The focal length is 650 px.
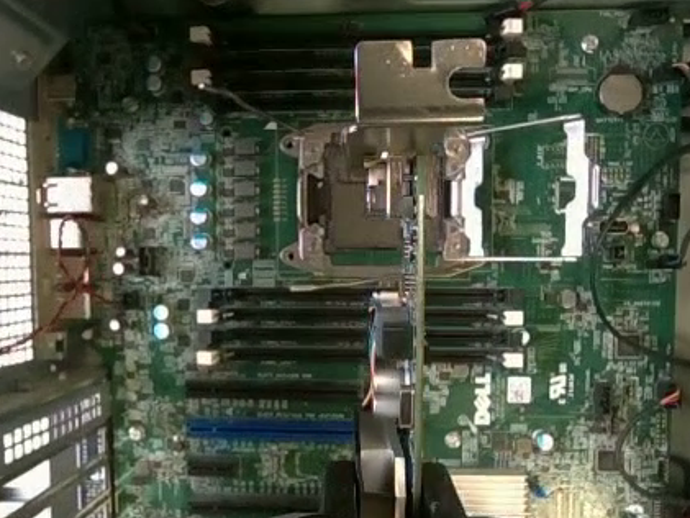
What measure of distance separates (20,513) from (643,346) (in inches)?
11.31

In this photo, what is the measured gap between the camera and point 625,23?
31.3cm

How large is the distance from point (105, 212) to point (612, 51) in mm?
259

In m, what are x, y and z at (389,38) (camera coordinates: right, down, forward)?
(0.021, -0.107, 0.322)

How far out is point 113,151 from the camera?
1.089 ft

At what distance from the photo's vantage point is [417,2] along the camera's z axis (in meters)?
0.315

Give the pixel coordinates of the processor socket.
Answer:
[356, 194]

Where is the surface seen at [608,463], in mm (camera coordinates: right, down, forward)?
(130, 100, 311)

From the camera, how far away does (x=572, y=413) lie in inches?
12.34

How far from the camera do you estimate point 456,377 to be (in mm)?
318

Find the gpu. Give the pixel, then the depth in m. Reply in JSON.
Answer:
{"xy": [392, 382], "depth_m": 0.147}

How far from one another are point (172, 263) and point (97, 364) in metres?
0.067

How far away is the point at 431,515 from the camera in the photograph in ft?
0.389

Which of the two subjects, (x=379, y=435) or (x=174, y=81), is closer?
(x=379, y=435)

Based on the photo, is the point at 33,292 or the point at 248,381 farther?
the point at 248,381

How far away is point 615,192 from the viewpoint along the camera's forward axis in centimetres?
31.2

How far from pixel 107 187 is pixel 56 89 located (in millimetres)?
51

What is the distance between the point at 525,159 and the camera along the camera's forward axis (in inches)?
12.47

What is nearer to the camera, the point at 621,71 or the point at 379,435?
the point at 379,435
